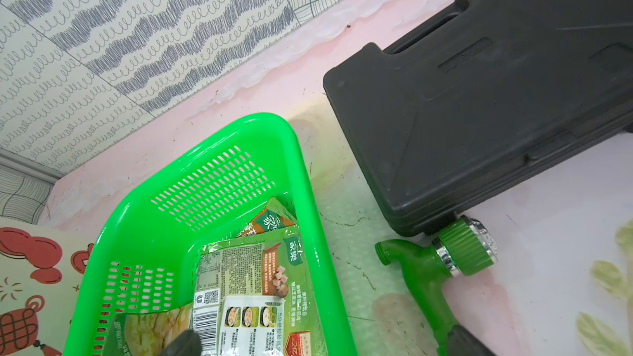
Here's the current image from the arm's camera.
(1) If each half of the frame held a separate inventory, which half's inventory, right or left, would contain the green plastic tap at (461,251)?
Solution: right
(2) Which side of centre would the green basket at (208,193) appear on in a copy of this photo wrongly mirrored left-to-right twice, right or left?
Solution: left
